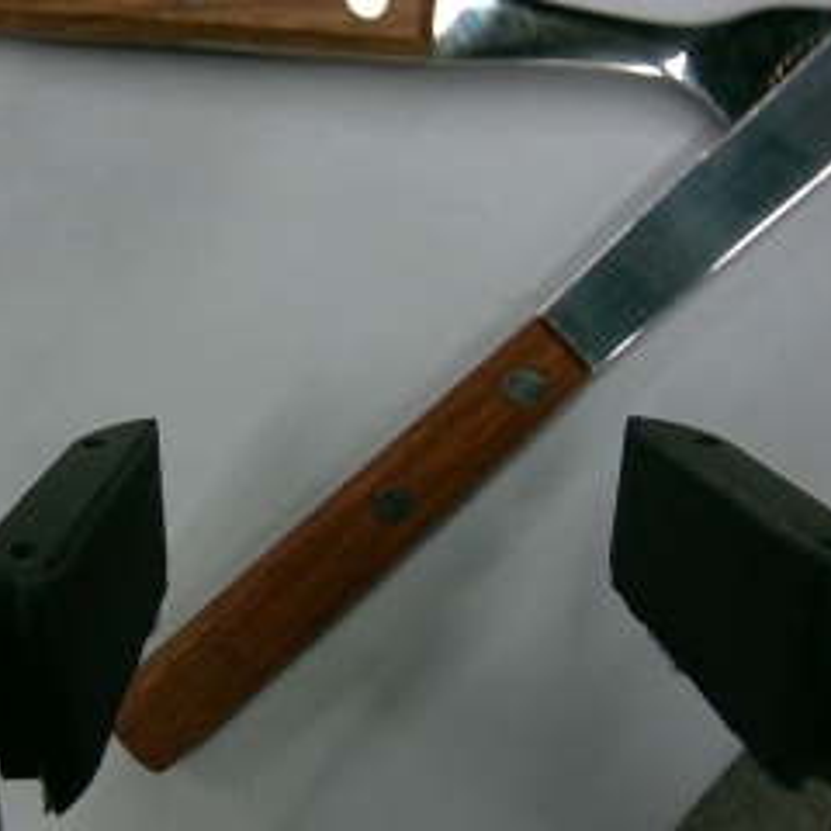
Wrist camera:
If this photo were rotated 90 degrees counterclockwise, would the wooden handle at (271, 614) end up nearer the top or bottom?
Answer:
bottom
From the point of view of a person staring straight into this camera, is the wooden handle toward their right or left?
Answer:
right
